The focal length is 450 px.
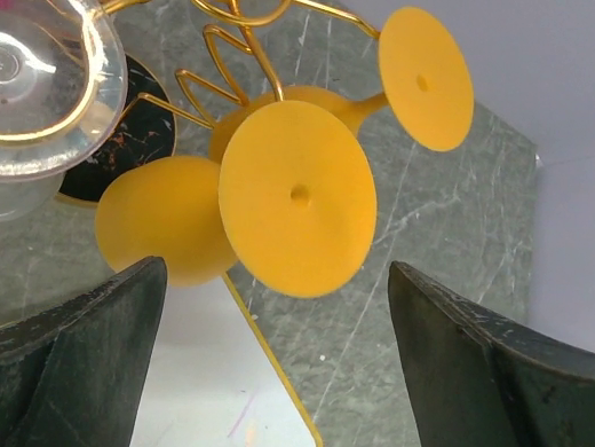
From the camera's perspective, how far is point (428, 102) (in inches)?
8.99

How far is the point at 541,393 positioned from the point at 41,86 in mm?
140

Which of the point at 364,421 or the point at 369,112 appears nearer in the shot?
the point at 369,112

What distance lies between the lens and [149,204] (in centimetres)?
22.7

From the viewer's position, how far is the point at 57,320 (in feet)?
0.30

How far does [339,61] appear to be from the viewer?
0.62 meters

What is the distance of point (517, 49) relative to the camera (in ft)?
2.17

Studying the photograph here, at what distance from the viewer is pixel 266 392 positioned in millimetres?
387

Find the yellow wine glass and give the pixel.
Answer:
(299, 197)

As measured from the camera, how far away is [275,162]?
0.542 feet

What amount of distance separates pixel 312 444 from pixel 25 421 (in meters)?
0.34

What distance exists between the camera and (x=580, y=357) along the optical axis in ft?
0.25

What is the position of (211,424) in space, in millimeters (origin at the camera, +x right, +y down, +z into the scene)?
(-69, 159, 354)

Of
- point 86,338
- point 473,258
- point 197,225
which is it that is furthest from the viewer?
point 473,258

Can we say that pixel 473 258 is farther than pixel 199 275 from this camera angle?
Yes

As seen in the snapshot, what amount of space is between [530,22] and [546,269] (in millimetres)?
491

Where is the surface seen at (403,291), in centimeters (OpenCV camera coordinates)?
(3.2, 2.0, 13.7)

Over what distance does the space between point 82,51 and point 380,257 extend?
0.54 metres
